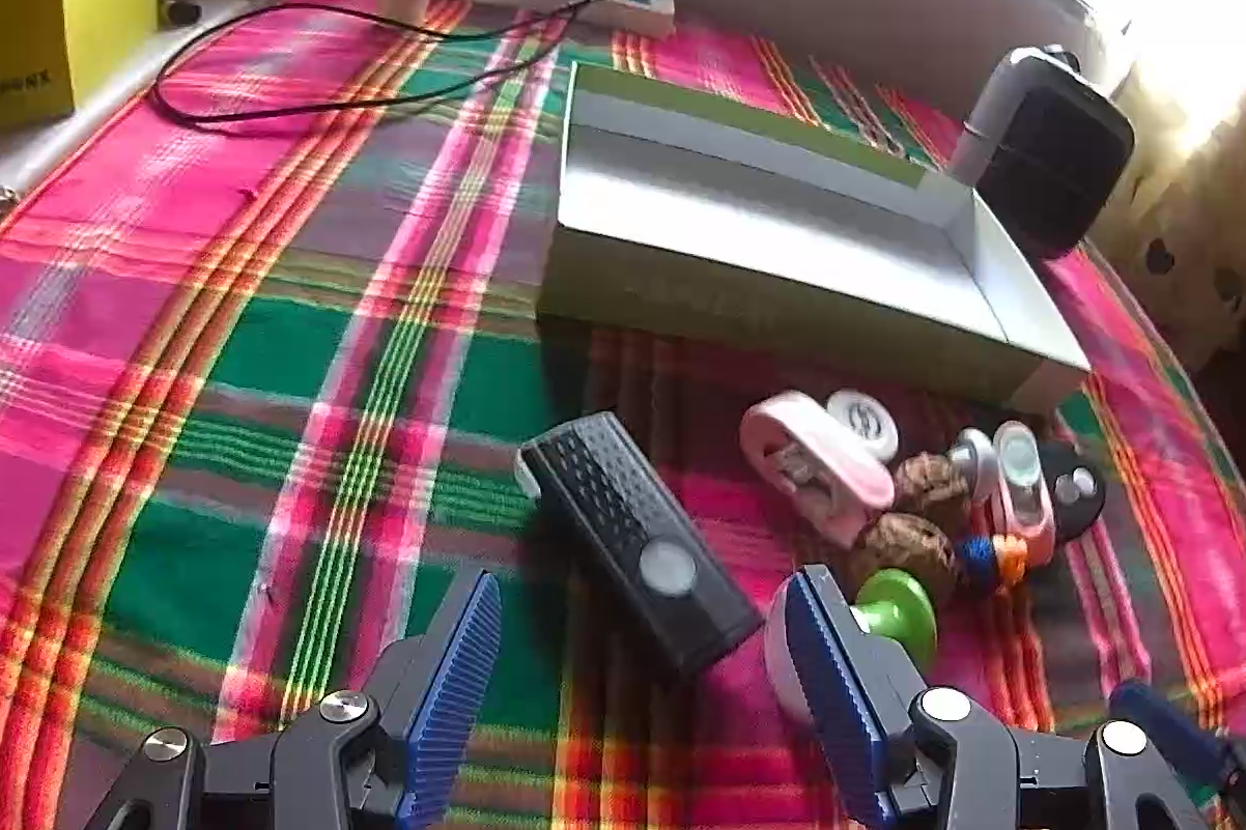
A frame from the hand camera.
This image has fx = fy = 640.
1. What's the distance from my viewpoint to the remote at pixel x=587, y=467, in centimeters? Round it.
15 centimeters.
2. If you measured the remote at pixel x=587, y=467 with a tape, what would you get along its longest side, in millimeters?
65 millimeters.
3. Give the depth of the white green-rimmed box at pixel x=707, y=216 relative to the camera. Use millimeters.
270 millimeters.
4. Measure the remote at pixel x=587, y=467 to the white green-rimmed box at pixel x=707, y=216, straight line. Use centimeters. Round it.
16 centimeters.
